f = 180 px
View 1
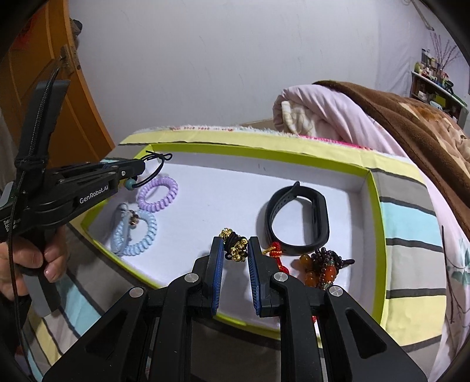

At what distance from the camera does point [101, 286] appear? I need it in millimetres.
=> 133 mm.
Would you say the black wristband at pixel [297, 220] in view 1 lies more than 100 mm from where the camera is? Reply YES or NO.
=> YES.
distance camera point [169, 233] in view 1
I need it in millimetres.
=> 167 mm.
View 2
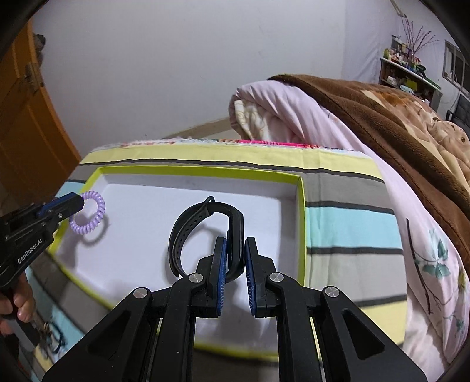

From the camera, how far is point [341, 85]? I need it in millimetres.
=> 393 mm.
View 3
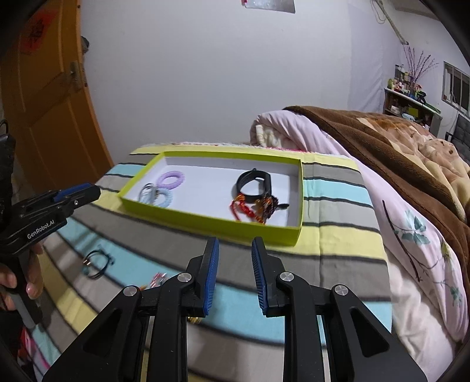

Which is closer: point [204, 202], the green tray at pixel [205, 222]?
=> The green tray at pixel [205, 222].
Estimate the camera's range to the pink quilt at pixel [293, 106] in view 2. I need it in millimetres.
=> 361 mm.
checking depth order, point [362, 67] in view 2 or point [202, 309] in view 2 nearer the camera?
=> Point [202, 309] in view 2.
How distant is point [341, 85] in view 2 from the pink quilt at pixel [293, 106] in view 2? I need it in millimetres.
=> 229 mm.
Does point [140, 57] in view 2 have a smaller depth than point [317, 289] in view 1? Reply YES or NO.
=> NO.
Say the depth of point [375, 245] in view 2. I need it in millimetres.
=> 137 mm.
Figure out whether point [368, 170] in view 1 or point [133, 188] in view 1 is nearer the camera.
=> Point [368, 170] in view 1.
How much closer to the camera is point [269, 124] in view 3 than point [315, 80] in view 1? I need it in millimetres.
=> 366 mm.
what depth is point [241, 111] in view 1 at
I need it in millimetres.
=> 1130 mm.
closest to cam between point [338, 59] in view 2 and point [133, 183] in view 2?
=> Point [133, 183] in view 2.
